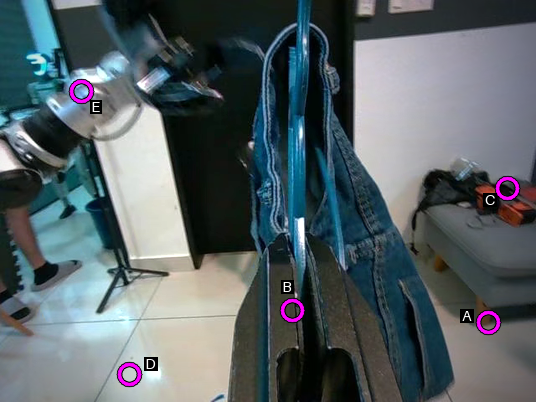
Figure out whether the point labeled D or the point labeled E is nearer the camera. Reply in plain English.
Measured from the camera, the closer of the point labeled E and the point labeled D is the point labeled E.

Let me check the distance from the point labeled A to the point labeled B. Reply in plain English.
The point labeled A and the point labeled B sit about 132.9 cm from each other.

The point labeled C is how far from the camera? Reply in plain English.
The range from the camera to the point labeled C is 123.8 cm.

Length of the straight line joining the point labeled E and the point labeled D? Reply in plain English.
Measured point to point, the point labeled E and the point labeled D are 106.7 cm apart.

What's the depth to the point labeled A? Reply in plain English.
The camera depth at the point labeled A is 111.4 cm.

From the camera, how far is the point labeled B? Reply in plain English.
The point labeled B is at a depth of 7.2 cm.

